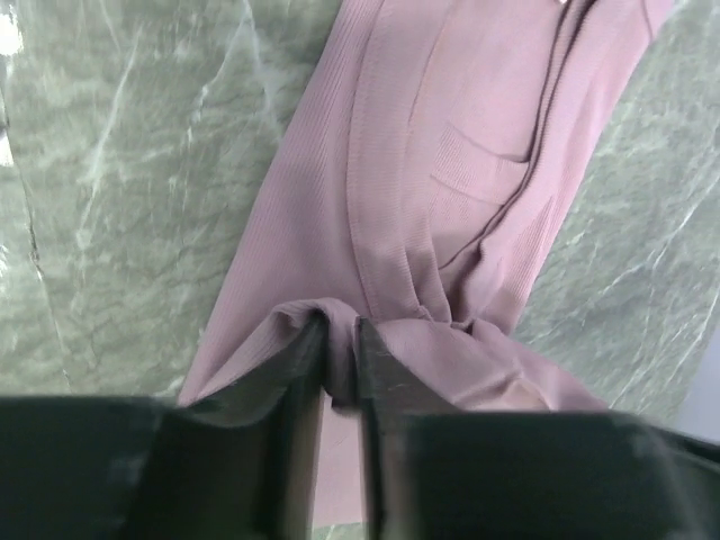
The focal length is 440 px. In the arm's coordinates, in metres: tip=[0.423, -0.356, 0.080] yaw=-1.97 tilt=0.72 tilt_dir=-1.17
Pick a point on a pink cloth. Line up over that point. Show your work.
Pink cloth: pixel (419, 190)
Spot straight below the gripper: (282, 272)
Gap right in the image ≈ 0.068 m
Gap up in the image ≈ 0.030 m
Image right, in the arm's axes = (cos(yaw), sin(yaw)) = (cos(-1.97), sin(-1.97)) = (-0.389, -0.921)
Image up, in the arm's axes = (-sin(yaw), cos(yaw)) = (0.921, -0.389)
Move = gap right · image right + gap up · image up = 0.068 · (-0.389, -0.921) + 0.030 · (0.921, -0.389) = (0.001, -0.074) m
Goal = tip + move = (0.423, -0.356) + (0.001, -0.074) = (0.424, -0.430) m
Length of the move = √(0.001² + (-0.074)²) = 0.074 m
Already lined up (within 0.02 m)? 0.074 ≥ 0.02, so no
